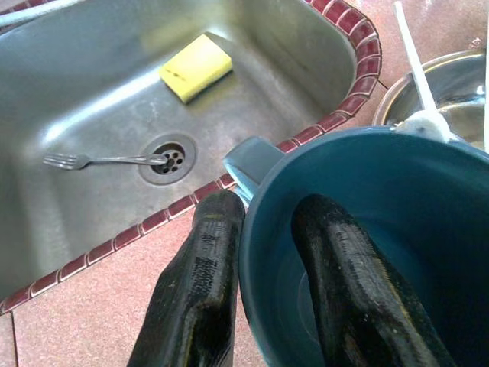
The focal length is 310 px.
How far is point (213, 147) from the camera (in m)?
0.413
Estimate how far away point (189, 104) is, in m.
0.451
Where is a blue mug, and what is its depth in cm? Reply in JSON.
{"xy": [420, 187], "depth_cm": 10.3}
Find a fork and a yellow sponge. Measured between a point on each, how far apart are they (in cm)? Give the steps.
Fork: at (62, 160), depth ≈ 43.5 cm
Yellow sponge: at (201, 63), depth ≈ 44.4 cm
Offset across the image ≈ 24.3 cm
Depth offset = 44.4 − 43.5 = 0.9 cm
Distance = √(offset across the image² + depth offset²) = √(24.3² + 0.9²) = 24.3 cm
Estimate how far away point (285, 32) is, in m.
0.344
